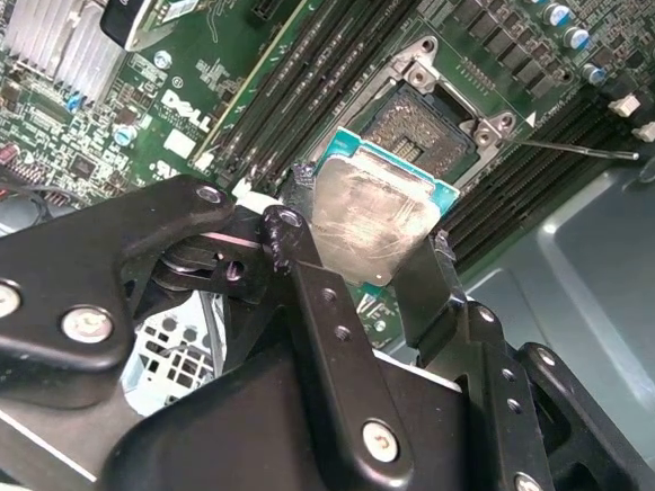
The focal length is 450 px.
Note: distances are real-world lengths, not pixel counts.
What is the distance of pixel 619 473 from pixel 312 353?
2.63 inches

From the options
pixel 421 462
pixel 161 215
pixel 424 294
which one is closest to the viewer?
pixel 421 462

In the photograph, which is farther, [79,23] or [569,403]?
[79,23]

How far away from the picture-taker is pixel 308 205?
0.441 ft

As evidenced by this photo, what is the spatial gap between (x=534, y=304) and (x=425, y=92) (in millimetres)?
122

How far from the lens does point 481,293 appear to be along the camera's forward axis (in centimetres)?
26.8

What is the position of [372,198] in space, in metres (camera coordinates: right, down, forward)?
(0.014, -0.015, 0.141)

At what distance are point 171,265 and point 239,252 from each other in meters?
0.016

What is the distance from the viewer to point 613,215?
0.225m

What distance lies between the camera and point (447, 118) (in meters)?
0.221

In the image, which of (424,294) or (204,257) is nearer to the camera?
(204,257)

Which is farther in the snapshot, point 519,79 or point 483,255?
point 483,255

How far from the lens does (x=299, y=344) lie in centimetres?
7.8

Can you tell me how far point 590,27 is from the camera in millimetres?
199

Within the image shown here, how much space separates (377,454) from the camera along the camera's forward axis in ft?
0.196

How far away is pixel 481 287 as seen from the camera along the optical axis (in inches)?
10.66

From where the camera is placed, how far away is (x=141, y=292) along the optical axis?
0.091m

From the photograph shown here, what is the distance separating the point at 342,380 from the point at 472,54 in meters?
0.188

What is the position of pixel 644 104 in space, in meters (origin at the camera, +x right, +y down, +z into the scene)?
(0.150, -0.067, 0.207)

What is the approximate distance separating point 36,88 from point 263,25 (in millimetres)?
118

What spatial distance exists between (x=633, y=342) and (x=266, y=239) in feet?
0.540

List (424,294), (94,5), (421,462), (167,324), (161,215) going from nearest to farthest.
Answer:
(421,462) < (161,215) < (424,294) < (94,5) < (167,324)

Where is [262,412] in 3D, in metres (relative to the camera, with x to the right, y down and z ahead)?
(-0.009, 0.024, 0.065)
